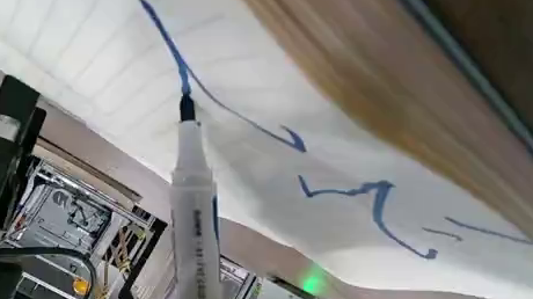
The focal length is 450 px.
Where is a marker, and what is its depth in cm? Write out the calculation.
Location: (191, 192)
Opposite edges: (178, 283), (218, 281)
Size in pixels = sqrt((218 - 178)^2 + (283 - 281)^2) = 40 px
Physical size ≈ 1.2 cm
Distance from the camera = focal length * physical size / size in pixels = 450 * 1.2 / 40 = 13.5 cm
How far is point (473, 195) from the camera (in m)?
0.092
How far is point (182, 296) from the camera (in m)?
0.134
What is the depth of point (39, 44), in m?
0.142
